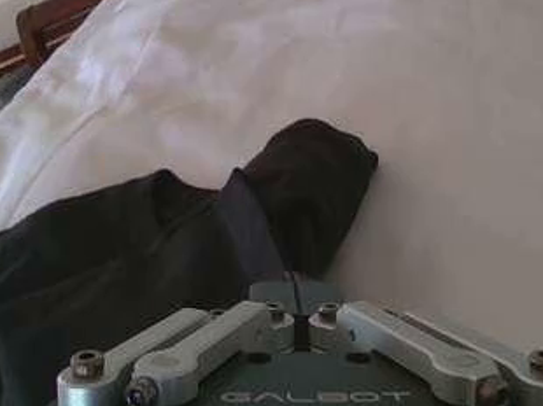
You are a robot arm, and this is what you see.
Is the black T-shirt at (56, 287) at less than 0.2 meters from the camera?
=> nope
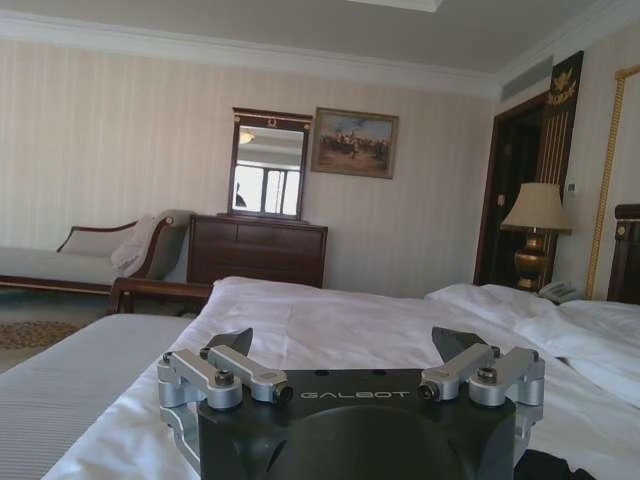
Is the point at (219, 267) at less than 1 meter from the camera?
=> nope
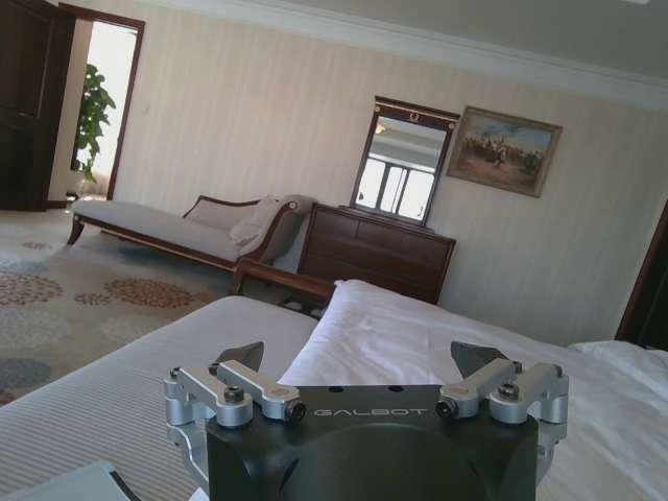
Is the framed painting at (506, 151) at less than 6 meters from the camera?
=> yep
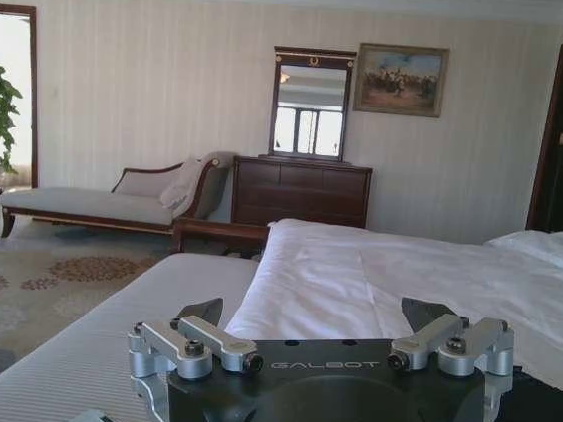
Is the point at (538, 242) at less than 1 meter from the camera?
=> nope
